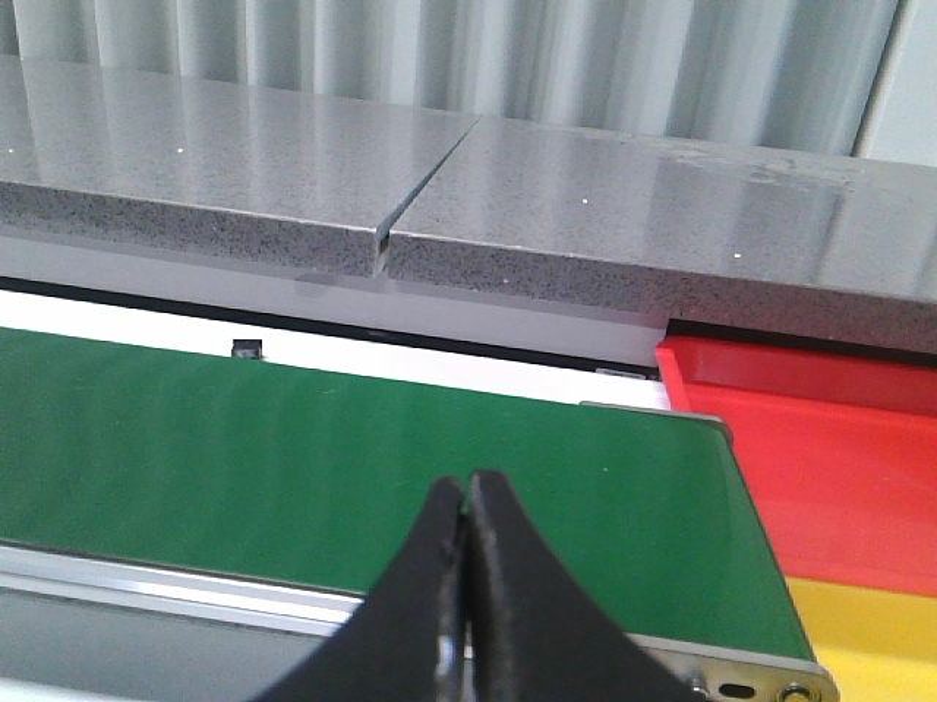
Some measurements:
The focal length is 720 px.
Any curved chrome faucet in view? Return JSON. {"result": false}
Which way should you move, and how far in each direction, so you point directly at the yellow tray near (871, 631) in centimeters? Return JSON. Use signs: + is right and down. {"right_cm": 18.0, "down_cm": 17.1}
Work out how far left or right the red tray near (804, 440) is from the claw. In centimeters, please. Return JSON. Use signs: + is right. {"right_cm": 22.6}
